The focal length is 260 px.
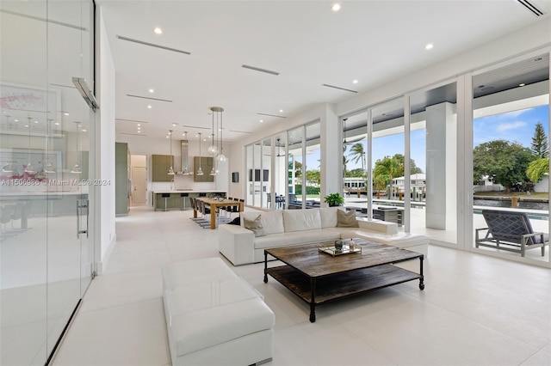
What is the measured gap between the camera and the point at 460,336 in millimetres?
2180

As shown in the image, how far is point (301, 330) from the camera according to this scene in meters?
2.29

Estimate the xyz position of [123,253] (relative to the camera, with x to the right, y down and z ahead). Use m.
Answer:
(-2.82, 1.30, 4.78)

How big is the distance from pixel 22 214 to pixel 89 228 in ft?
6.51

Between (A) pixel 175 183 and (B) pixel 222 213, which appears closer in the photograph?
(B) pixel 222 213

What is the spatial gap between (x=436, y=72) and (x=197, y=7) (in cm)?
476

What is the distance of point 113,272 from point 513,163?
22.4 feet

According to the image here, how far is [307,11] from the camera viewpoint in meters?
3.69

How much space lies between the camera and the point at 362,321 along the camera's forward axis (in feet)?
7.95

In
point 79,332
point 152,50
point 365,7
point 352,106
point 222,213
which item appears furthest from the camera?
point 222,213

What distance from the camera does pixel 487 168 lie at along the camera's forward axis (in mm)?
4773

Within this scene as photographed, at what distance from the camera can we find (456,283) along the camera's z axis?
3316 mm

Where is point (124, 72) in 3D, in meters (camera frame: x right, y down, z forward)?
(-3.32, -2.43, 5.64)

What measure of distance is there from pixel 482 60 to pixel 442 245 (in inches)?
141

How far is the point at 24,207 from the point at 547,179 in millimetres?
6359

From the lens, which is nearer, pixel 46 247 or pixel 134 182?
pixel 46 247

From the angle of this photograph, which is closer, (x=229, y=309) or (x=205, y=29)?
(x=229, y=309)

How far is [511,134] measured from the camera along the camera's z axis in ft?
14.9

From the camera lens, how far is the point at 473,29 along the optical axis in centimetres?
413

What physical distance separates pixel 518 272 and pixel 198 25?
605 cm

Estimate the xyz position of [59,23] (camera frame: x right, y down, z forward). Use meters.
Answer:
(-1.97, -1.46, 2.35)

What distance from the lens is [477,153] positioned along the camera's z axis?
486 centimetres

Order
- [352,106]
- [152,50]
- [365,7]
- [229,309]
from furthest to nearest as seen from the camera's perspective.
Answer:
[352,106]
[152,50]
[365,7]
[229,309]
